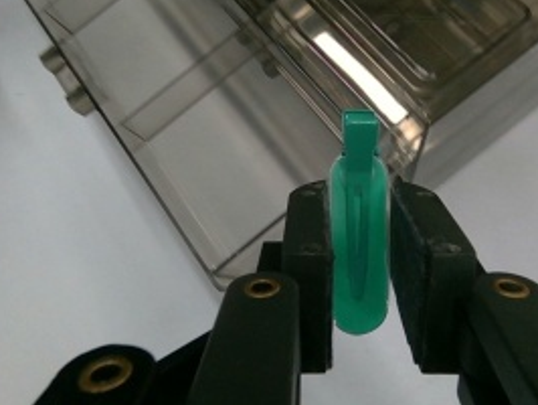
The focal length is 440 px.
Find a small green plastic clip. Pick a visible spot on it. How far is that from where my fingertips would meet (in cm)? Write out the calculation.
Where the fingertips would meet: at (359, 221), depth ~ 11.2 cm
Small green plastic clip: at (361, 248), depth ~ 9.7 cm
Forward = object depth - fingertip depth = 9.7 - 11.2 = -1.5 cm
Right of the fingertips ~ -0.1 cm
Down from the fingertips ~ 0.5 cm
Straight-line distance = sqrt(forward**2 + right**2 + down**2) = sqrt((-1.5)**2 + (-0.1)**2 + 0.5**2) = 1.6 cm
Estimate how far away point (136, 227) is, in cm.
24.4
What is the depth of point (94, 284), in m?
0.237
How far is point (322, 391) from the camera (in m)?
0.208
